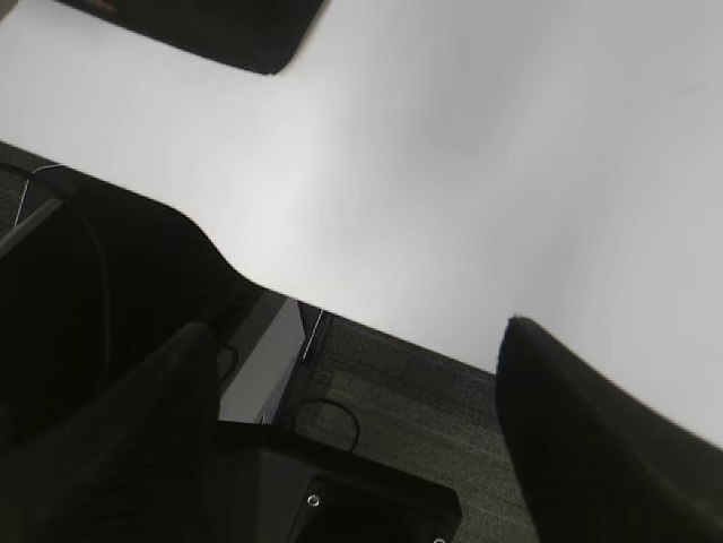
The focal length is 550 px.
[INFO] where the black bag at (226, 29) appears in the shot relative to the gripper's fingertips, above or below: above
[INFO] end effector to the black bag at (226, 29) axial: 7.3 inches
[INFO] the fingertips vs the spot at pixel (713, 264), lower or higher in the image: lower
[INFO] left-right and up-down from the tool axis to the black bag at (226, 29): left by 2.3 inches, then up by 2.3 inches
